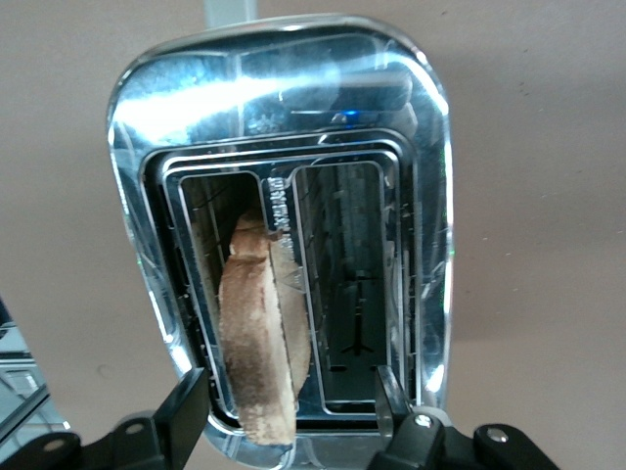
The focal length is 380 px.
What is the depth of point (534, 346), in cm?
39.3
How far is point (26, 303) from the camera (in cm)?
44.3
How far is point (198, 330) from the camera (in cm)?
19.9
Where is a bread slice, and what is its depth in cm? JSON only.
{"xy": [260, 334], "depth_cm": 14.6}
